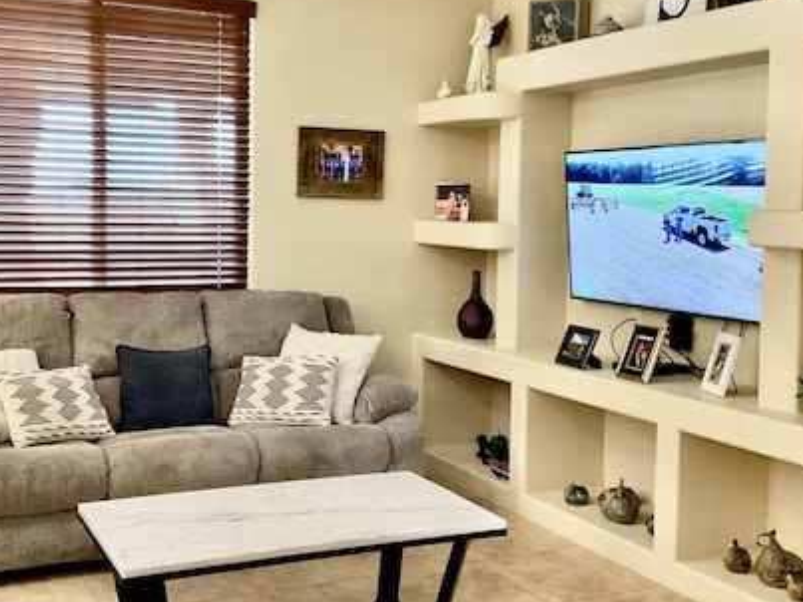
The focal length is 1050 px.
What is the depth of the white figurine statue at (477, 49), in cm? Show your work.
Endpoints: (482, 13), (477, 93)
Physical span ≈ 39.9 cm
Apparent span = √((482 - 477)² + (93 - 13)²) = 80 px
Distance from the camera = focal length × physical span / apparent span = 1050 × 39.9 / 80 = 523.7 cm
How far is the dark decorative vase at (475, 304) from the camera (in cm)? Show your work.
Endpoints: (475, 269), (475, 340)
Physical span ≈ 35.9 cm
Apparent span = 340 - 269 = 71 px
Distance from the camera = focal length × physical span / apparent span = 1050 × 35.9 / 71 = 530.9 cm
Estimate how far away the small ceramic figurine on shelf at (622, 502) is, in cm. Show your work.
Endpoints: (620, 479), (620, 524)
Physical span ≈ 18.7 cm
Apparent span = 524 - 479 = 45 px
Distance from the camera = focal length × physical span / apparent span = 1050 × 18.7 / 45 = 436.3 cm
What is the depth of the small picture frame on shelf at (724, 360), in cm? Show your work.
Endpoints: (730, 332), (713, 395)
Physical span ≈ 24.0 cm
Apparent span = √((730 - 713)² + (395 - 332)²) = 65 px
Distance from the camera = focal length × physical span / apparent span = 1050 × 24.0 / 65 = 387.7 cm
